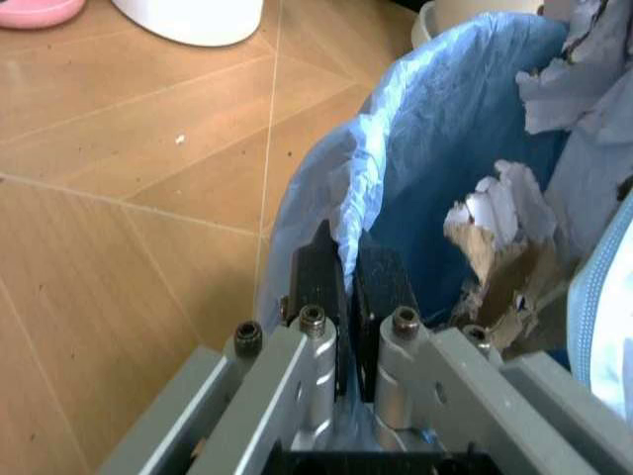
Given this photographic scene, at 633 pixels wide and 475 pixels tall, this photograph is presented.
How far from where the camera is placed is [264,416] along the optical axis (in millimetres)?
63

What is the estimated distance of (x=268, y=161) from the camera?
0.566 m

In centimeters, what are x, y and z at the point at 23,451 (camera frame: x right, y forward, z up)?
(-27.5, 30.0, -15.1)

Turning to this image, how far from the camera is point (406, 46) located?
0.963m

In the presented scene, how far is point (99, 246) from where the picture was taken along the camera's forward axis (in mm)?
408

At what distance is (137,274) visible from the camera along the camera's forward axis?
1.349ft

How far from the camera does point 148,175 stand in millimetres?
474

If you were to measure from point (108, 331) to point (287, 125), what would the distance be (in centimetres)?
40.1

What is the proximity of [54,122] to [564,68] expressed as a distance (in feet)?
1.950

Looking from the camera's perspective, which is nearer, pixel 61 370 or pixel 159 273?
pixel 61 370

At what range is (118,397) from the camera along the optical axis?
34.6 cm

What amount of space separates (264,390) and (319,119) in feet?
2.086

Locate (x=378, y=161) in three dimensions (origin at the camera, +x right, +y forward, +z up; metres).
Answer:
(0.023, 0.116, 0.021)

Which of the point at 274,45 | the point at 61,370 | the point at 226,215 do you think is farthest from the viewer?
the point at 274,45

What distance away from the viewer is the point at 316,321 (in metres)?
0.086

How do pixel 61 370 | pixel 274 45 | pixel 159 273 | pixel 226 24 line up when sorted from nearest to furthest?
1. pixel 61 370
2. pixel 159 273
3. pixel 226 24
4. pixel 274 45

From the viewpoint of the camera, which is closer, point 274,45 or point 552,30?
point 552,30

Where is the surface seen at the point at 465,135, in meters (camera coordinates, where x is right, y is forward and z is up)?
(0.086, 0.181, 0.044)

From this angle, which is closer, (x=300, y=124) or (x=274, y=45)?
(x=300, y=124)

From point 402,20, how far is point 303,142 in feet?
2.151

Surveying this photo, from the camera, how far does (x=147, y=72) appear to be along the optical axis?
569mm

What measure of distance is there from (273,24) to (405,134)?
28.28 inches

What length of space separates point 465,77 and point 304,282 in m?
0.123
